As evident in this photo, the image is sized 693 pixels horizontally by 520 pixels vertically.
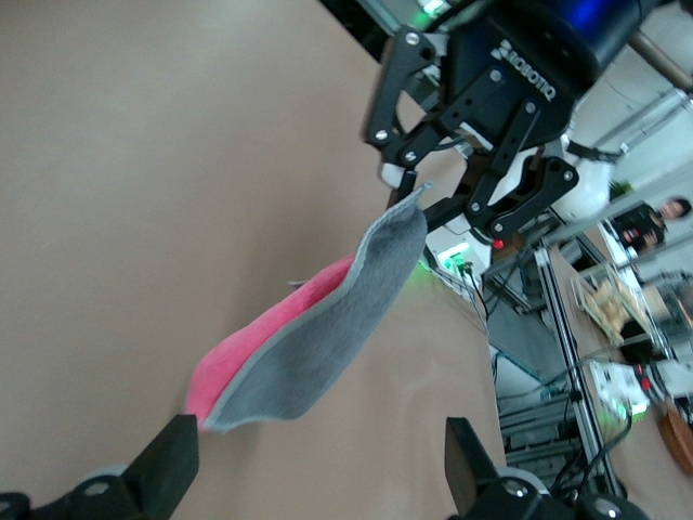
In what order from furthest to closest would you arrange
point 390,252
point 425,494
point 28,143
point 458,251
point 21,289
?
1. point 458,251
2. point 425,494
3. point 28,143
4. point 21,289
5. point 390,252

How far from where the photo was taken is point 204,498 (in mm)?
439

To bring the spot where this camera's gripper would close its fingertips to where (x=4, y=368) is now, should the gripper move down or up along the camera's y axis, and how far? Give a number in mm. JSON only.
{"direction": "down", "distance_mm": 32}

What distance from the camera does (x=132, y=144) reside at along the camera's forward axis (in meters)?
0.587

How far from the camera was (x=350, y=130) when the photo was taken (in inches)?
42.49

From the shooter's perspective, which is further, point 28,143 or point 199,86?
point 199,86

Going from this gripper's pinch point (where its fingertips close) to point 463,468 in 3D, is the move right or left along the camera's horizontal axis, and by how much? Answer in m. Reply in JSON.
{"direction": "right", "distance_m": 0.044}

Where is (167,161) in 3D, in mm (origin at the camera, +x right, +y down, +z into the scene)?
(-269, -151, 615)

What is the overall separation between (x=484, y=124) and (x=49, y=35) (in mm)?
627

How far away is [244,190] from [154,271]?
0.235 meters

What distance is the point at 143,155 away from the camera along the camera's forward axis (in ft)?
1.936

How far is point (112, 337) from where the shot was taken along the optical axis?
1.477 feet

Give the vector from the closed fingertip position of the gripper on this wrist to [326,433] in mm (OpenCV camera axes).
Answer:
(-22, 175, 422)

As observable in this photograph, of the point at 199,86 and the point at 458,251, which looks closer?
the point at 199,86

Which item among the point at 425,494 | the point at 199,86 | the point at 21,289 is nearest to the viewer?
the point at 21,289

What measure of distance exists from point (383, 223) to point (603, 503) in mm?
181

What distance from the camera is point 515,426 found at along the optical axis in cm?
160.2

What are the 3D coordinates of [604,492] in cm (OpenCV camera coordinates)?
(76.4, 68.2, 124.6)

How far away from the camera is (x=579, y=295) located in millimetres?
1879

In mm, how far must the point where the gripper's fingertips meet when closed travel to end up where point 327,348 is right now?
98

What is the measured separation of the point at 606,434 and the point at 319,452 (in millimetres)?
1217

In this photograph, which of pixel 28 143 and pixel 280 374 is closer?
pixel 280 374

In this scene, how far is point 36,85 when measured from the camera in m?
0.526

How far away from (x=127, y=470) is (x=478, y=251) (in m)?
0.993

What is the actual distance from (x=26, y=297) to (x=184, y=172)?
285 millimetres

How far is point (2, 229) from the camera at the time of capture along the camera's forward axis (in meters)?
0.426

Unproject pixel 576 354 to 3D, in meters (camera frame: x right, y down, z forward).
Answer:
(0.827, 0.329, 1.521)
